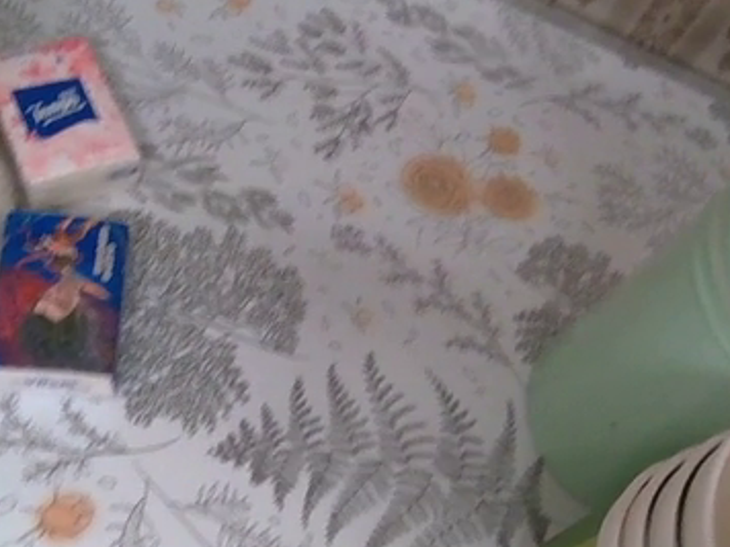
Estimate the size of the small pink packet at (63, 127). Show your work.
True span ≈ 7.5 cm
Endpoints: (31, 49), (91, 193)
Apparent span = sqrt((91 - 31)^2 + (193 - 49)^2) = 156 px
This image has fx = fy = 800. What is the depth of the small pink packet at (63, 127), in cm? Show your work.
Distance from the camera = focal length * true span / apparent span = 800 * 7.5 / 156 = 38.5 cm
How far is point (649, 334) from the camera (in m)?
0.296
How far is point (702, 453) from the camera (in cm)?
24.0
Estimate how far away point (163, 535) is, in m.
0.330
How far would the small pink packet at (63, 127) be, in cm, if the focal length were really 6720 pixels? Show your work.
Distance from the camera = focal length * true span / apparent span = 6720 * 7.5 / 156 = 323.1 cm
